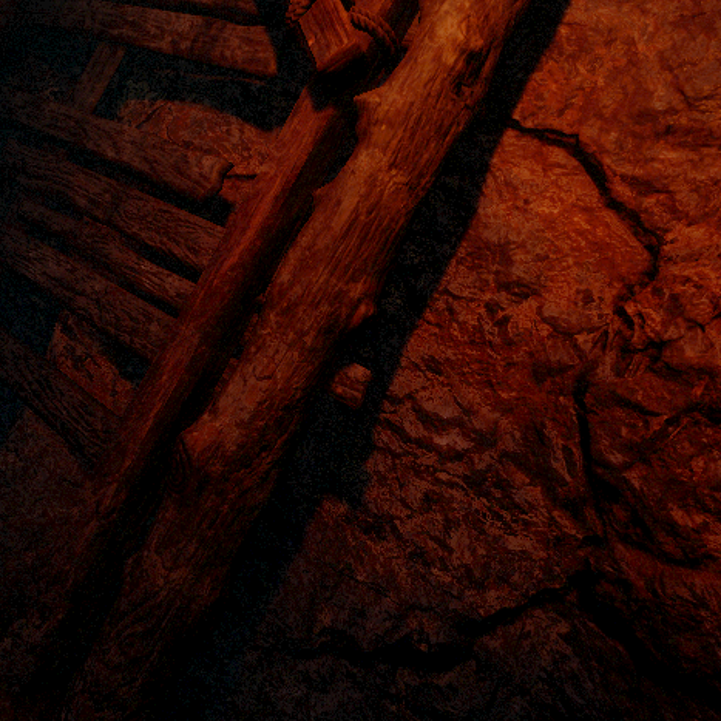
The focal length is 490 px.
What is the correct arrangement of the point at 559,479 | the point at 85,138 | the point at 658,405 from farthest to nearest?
the point at 85,138 → the point at 559,479 → the point at 658,405

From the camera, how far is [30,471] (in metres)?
2.38

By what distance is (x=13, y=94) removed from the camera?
10.6 feet

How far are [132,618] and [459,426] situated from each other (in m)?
1.54

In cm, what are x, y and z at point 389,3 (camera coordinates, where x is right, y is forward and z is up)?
(11, 200, 141)

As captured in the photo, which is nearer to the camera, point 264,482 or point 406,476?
point 264,482

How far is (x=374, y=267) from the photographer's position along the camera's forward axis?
1782 millimetres

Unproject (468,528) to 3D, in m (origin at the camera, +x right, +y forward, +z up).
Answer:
(0.50, 2.29, -0.78)

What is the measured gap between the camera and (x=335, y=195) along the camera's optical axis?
1753mm

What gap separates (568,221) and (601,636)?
1756mm

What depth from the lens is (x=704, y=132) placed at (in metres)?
2.03

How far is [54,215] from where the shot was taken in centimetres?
280

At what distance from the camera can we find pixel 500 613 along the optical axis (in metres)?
2.21

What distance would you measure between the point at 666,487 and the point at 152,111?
135 inches

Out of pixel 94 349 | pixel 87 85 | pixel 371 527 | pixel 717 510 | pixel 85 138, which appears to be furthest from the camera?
pixel 87 85

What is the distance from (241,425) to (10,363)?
1.77 m

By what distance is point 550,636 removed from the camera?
2178mm

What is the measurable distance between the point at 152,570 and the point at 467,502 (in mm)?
1378

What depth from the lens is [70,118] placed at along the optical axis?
115 inches

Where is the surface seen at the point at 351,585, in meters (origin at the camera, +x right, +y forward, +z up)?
(-0.05, 2.36, -1.09)

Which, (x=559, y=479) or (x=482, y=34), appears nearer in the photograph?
(x=482, y=34)

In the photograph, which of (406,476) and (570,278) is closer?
(570,278)

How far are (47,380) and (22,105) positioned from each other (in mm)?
1962
